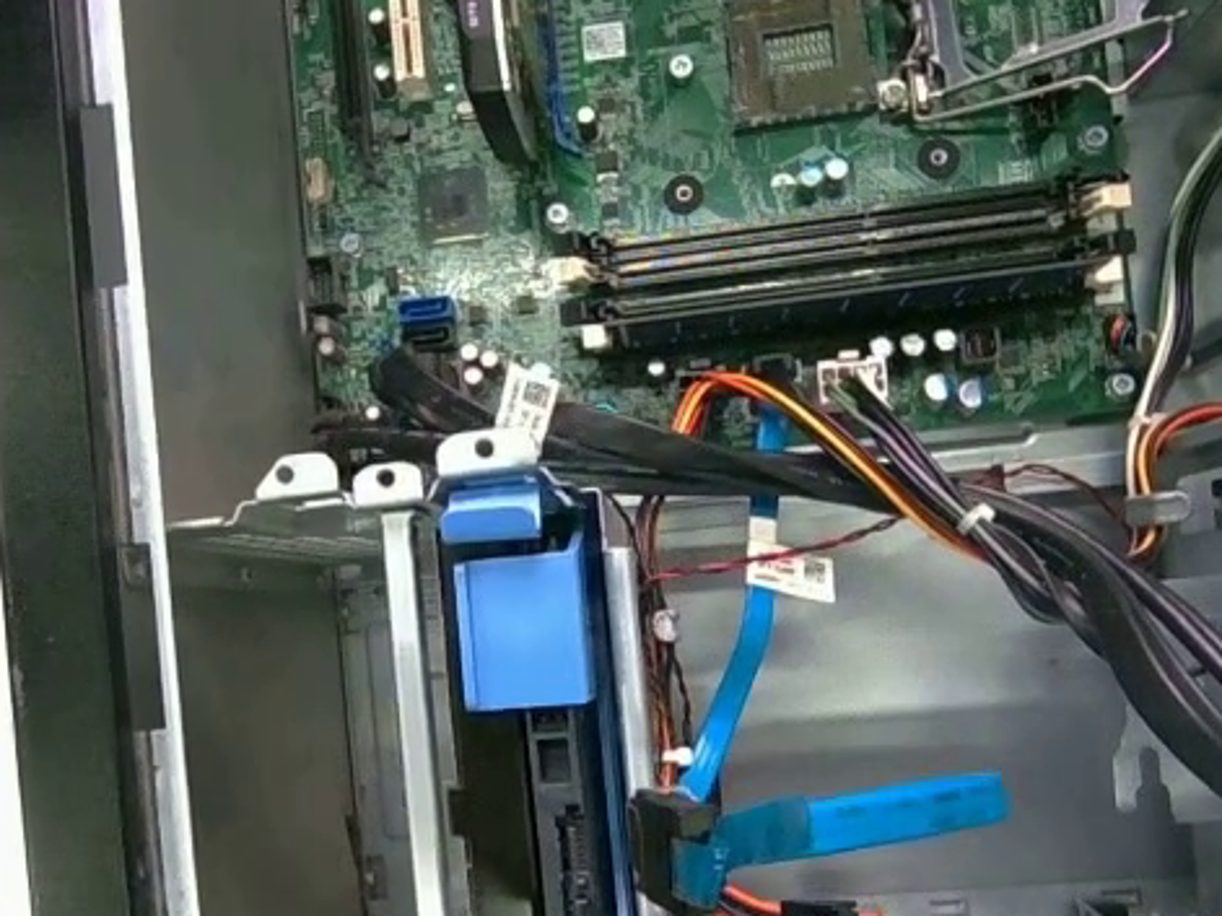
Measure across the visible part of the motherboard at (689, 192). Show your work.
True size ≈ 24.0 cm
Edges: (304, 192), (1127, 192)
Size in the image = 1127 − 304 = 823 px
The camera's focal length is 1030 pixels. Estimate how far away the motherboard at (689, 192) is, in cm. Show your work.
Distance = focal length × true size / size in the image = 1030 × 24.0 / 823 = 30.0 cm
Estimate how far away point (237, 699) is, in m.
0.250
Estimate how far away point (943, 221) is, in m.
0.295
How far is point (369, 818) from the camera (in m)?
0.336
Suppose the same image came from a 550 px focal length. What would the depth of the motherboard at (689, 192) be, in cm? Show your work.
Distance = focal length × true size / size in the image = 550 × 24.0 / 823 = 16.0 cm
